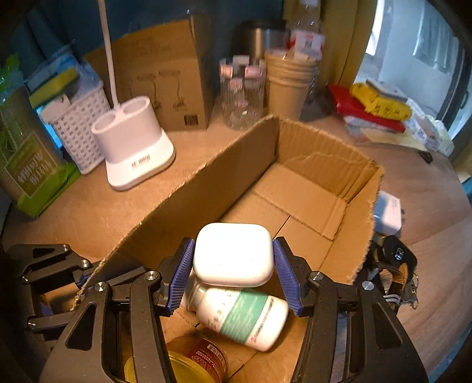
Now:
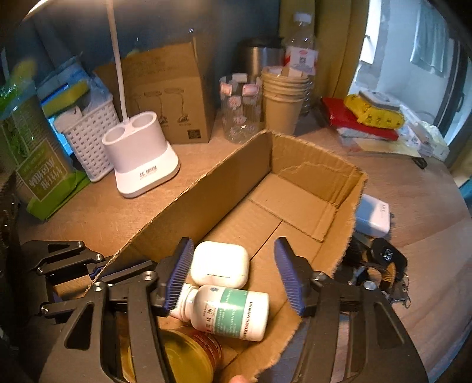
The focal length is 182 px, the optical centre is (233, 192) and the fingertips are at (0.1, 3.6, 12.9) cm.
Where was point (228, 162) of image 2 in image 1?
[230, 149]
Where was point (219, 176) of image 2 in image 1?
[220, 166]
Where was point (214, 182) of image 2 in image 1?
[213, 172]
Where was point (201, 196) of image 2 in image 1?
[198, 188]
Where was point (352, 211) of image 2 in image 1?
[369, 209]
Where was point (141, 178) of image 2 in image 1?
[133, 169]
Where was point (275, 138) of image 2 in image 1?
[282, 124]
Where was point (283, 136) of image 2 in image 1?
[292, 123]
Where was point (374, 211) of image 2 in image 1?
[387, 206]
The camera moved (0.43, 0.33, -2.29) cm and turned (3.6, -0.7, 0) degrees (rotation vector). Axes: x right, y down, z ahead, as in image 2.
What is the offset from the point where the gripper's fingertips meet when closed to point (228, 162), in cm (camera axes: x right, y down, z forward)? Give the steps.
In image 1: (230, 149)
Lens distortion: small
Corrected for the turn = (230, 149) rotated by (-3.6, 0.7, 0) degrees = (232, 161)
Disparity in x = 232 − 228 = 4 px, too small to triangulate
Depth by eye ≈ 17.4 cm
Right of the camera = (x − centre x) × depth / focal length = (228 − 233) × 17.4 / 182 = -0.5 cm
Down from the camera = (y − centre y) × depth / focal length = (162 − 192) × 17.4 / 182 = -2.9 cm
Offset = (right, down, depth) − fingertips = (-0.5, -2.9, 17.4) − (0.1, 3.6, 12.9) = (-0.6, -6.5, 4.5) cm
Between the fingers? no
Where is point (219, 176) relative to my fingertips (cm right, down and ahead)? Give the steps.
In image 1: (220, 166)
Lens distortion: small
Corrected for the turn = (220, 166) rotated by (-3.6, 0.7, 0) degrees = (222, 178)
Disparity in x = 222 − 219 = 3 px, too small to triangulate
Depth by eye ≈ 17.2 cm
Right of the camera = (x − centre x) × depth / focal length = (219 − 233) × 17.2 / 182 = -1.3 cm
Down from the camera = (y − centre y) × depth / focal length = (176 − 192) × 17.2 / 182 = -1.5 cm
Offset = (right, down, depth) − fingertips = (-1.3, -1.5, 17.2) − (0.1, 3.6, 12.9) = (-1.4, -5.1, 4.3) cm
Between the fingers? no
